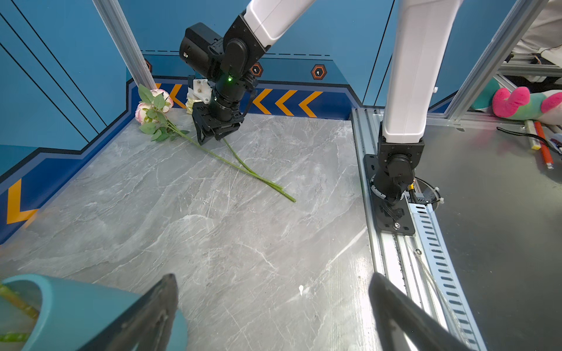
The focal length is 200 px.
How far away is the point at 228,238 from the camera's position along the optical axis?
386mm

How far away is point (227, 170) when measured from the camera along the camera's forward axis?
1.640 feet

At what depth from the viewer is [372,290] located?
0.310ft

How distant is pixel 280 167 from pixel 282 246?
192 millimetres

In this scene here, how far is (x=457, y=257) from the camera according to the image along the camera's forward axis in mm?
354

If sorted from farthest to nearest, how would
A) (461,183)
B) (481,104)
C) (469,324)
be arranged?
(481,104) > (461,183) > (469,324)

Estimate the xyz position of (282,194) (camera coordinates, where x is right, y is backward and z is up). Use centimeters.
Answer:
(1.8, -44.7, -5.0)

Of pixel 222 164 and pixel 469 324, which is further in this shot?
pixel 222 164

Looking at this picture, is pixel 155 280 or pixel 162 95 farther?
pixel 162 95

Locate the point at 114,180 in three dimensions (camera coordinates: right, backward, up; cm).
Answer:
(-39.6, -49.0, -2.1)

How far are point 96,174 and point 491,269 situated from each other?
86.2 centimetres

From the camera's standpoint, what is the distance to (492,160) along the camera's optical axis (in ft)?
1.64

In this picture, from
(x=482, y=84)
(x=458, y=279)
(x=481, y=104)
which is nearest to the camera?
(x=458, y=279)

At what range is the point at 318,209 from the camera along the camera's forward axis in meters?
0.42

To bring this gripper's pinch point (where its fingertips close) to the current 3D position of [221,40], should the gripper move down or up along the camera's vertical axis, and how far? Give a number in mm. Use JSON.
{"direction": "up", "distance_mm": 270}

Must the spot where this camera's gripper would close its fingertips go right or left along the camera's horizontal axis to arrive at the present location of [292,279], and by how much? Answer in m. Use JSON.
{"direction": "right", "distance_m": 0.032}

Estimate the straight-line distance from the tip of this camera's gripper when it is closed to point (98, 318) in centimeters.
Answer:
16.7

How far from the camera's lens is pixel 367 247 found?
1.206 feet

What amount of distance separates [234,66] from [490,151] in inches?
26.41

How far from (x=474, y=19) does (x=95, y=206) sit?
96.6 centimetres

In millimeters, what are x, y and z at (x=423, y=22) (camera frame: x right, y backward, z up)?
(168, -221, 156)

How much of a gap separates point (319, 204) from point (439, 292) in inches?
9.18

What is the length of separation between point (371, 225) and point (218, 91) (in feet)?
1.29

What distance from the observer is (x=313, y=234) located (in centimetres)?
38.8

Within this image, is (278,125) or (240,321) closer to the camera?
(240,321)

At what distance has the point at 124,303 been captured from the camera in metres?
0.19

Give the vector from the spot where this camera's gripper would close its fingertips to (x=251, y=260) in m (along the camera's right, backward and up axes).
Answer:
(-0.041, -0.265, -0.100)
